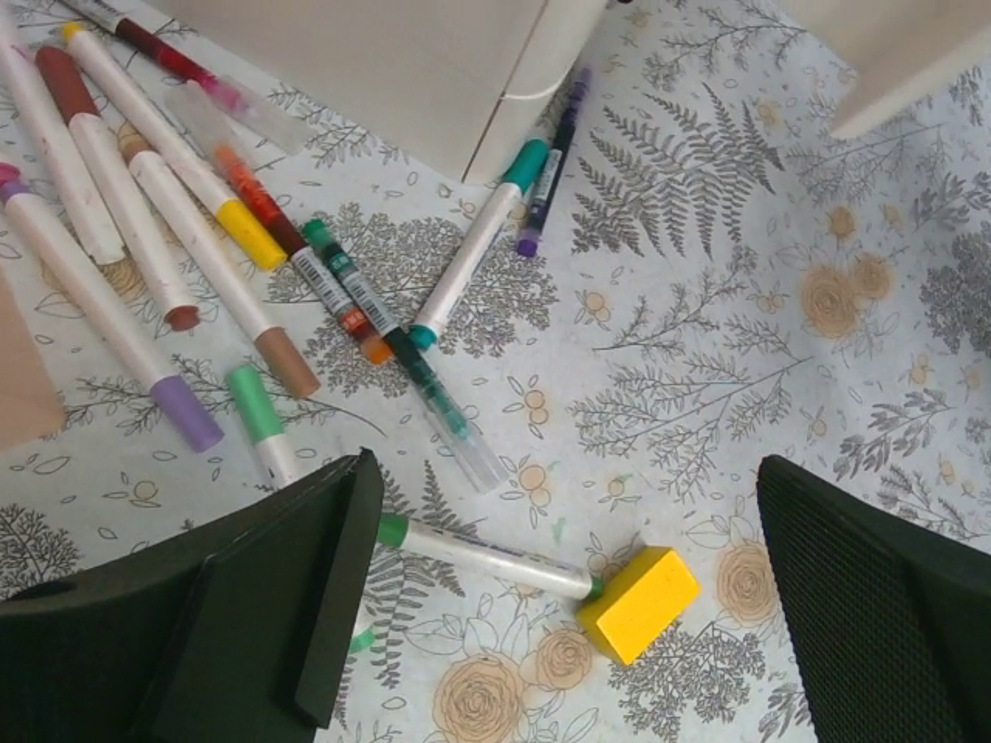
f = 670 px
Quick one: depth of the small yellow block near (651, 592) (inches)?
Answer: 11.6 in
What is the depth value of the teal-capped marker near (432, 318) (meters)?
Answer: 0.297 m
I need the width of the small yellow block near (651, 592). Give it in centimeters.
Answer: 3.2 cm
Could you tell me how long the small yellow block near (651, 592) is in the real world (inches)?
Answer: 2.1 in
